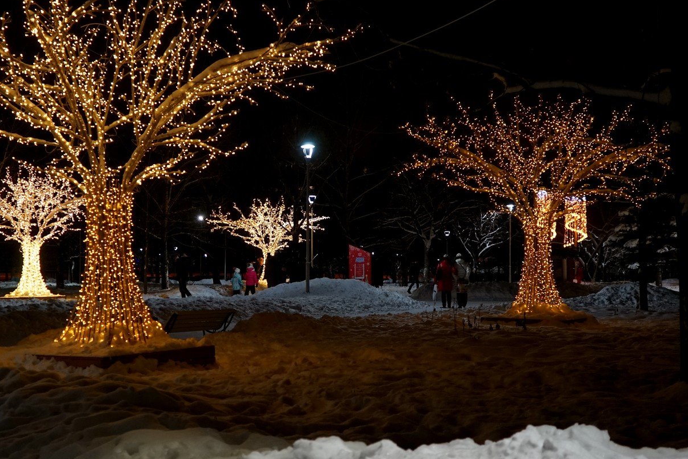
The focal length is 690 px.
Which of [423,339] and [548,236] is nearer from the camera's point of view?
[423,339]

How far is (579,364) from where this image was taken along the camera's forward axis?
9963 millimetres

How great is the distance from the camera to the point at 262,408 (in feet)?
23.7

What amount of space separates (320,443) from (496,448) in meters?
0.99

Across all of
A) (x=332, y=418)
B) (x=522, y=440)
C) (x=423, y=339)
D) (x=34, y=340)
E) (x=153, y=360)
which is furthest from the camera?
(x=423, y=339)

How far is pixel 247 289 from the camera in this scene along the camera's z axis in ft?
107

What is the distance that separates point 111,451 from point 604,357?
820cm

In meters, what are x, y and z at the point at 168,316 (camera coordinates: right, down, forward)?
(-4.52, 2.24, 17.40)

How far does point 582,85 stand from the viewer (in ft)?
35.8

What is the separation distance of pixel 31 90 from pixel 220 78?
273 cm

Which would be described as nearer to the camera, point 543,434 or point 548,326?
point 543,434

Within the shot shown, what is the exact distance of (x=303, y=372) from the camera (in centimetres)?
952

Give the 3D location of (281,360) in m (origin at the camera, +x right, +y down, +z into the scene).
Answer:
(-0.99, 2.06, 10.74)

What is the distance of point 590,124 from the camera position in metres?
16.6

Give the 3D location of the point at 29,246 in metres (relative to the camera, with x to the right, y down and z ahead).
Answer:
(-12.14, 0.66, 25.70)

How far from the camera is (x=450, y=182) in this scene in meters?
16.7

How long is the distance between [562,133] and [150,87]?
390 inches

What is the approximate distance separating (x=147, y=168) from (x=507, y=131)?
967 cm

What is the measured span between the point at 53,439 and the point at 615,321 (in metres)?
15.6

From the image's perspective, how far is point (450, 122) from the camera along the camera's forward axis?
1862 cm

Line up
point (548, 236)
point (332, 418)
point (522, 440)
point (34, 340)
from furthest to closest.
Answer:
1. point (548, 236)
2. point (34, 340)
3. point (332, 418)
4. point (522, 440)

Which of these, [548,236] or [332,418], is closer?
[332,418]

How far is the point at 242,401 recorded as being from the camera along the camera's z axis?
7.49 meters
